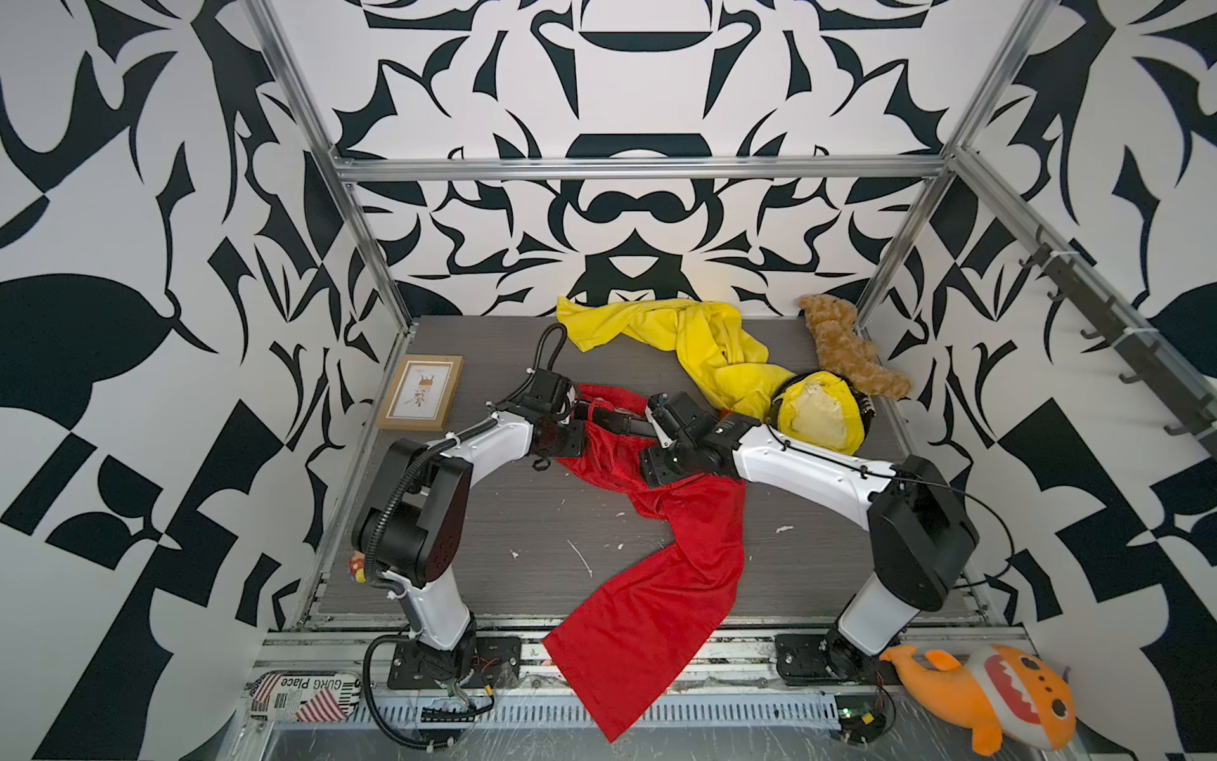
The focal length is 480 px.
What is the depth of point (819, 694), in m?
0.73
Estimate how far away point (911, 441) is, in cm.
107.2
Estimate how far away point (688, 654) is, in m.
0.76
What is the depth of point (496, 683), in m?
0.73
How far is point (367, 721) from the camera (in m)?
0.71
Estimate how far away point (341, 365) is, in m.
1.00
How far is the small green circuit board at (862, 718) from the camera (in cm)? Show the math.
Edge pixels: (839, 719), (885, 716)
Physical span ≈ 6.7 cm
Apparent span = sqrt((885 - 839)^2 + (719 - 716)^2) = 46 px
Depth = focal length * physical span / apparent span = 480 * 6.7 / 46 = 69.9 cm
